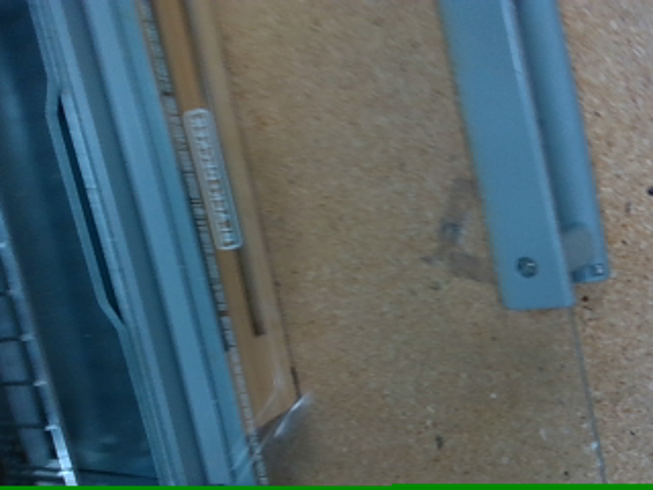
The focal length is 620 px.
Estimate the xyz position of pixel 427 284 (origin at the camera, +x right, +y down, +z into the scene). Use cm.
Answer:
(4.2, 1.9, 29.0)

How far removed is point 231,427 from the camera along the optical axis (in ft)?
0.93

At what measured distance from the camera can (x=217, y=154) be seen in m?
0.27

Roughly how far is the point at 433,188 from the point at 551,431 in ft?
0.38

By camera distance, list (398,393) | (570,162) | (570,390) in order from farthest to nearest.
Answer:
1. (398,393)
2. (570,390)
3. (570,162)

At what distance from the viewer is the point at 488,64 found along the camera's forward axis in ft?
0.63

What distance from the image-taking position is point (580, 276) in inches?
8.98

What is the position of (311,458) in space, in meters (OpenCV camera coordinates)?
(-0.014, 0.120, 0.349)

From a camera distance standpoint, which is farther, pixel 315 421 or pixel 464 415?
pixel 315 421

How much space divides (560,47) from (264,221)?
0.570 ft

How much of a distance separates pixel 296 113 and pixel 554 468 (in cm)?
20.2

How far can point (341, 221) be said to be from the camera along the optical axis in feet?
1.01

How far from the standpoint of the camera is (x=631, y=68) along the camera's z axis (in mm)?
228

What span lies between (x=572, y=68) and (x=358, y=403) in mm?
189

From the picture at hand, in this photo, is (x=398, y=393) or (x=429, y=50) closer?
(x=429, y=50)

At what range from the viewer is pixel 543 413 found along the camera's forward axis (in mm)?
271

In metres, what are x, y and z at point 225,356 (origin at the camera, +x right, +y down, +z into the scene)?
(-0.050, 0.050, 0.279)

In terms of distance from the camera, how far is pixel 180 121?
277mm

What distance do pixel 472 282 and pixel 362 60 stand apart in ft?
0.37

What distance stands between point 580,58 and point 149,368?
0.22 metres

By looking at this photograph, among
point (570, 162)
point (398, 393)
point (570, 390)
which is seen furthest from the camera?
point (398, 393)

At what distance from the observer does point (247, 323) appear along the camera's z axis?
0.32m
